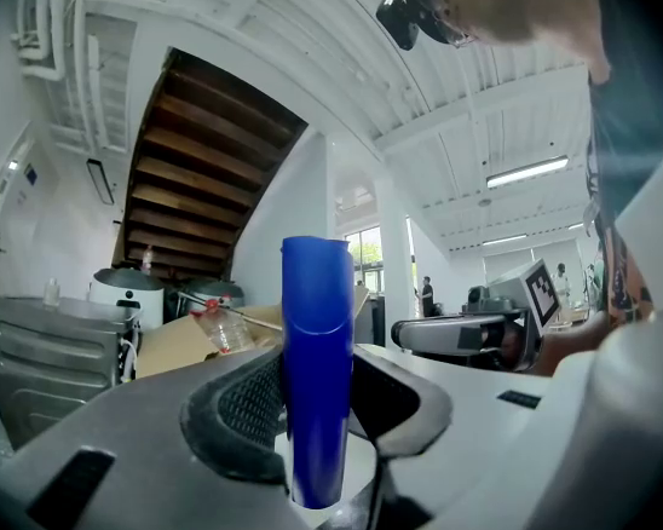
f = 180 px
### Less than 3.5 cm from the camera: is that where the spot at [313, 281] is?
No

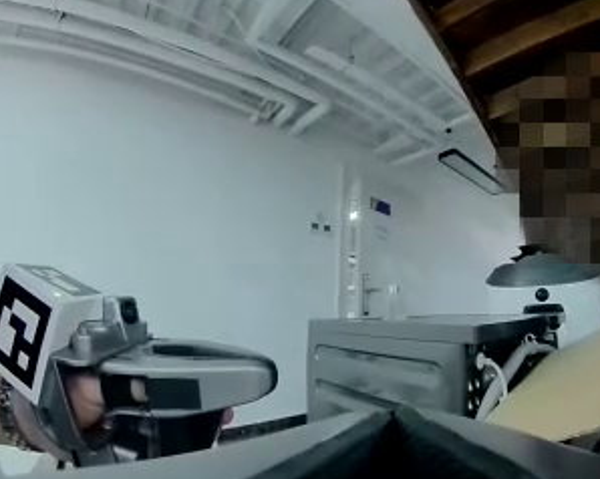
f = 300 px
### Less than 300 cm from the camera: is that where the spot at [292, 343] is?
Yes

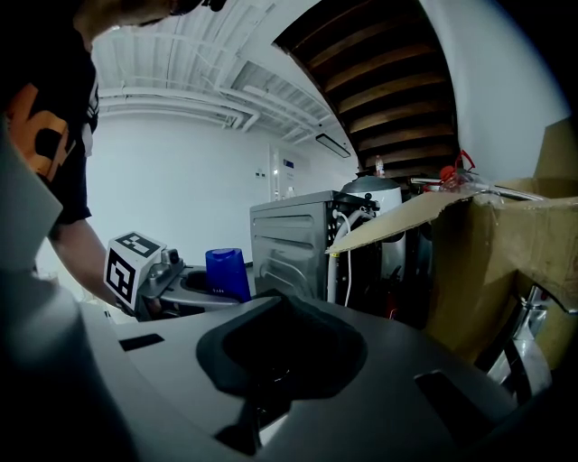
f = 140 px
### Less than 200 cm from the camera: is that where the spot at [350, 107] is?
Yes

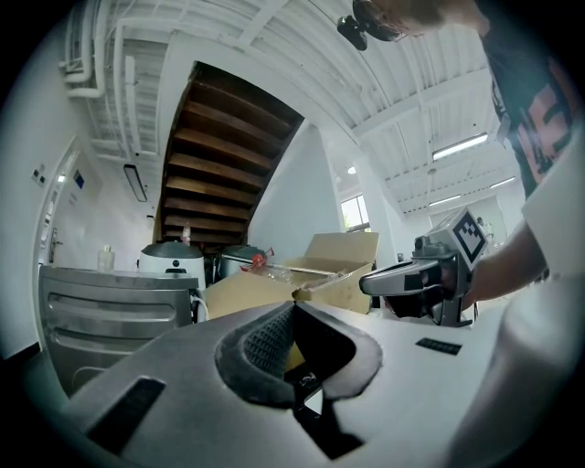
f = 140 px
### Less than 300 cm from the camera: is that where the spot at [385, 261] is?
Yes

